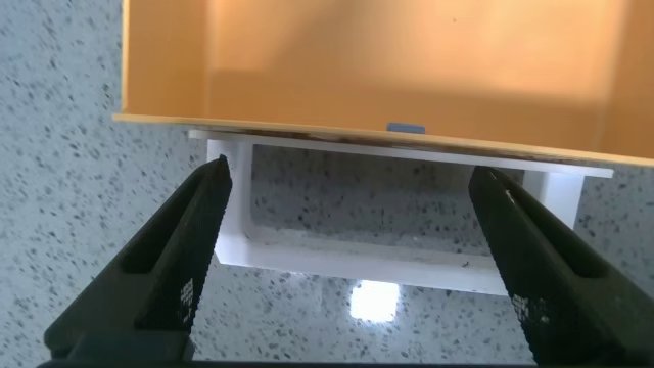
Next: the spot at pixel 172,90 or the tray at pixel 410,61, which is closer to the camera?
(A) the tray at pixel 410,61
(B) the spot at pixel 172,90
Answer:
B
How far does the camera sit from the handle at pixel 357,260?
(A) 17 centimetres
(B) 9 centimetres
(C) 3 centimetres
(D) 5 centimetres
Answer:
A
Could you estimate how far the spot at pixel 395,89 is from the camera?
(A) 16 centimetres
(B) 8 centimetres
(C) 4 centimetres
(D) 32 centimetres
Answer:
A
Please tell me the depth of the spot at pixel 249,90 as seen from the camera.
(A) 28 centimetres
(B) 16 centimetres
Answer:
B
I need to know: is the spot at pixel 30,246 over 11 centimetres from the camera?
(A) No
(B) Yes
Answer:
B
Report the depth value at the spot at pixel 575,71.
(A) 15 centimetres
(B) 9 centimetres
Answer:
A
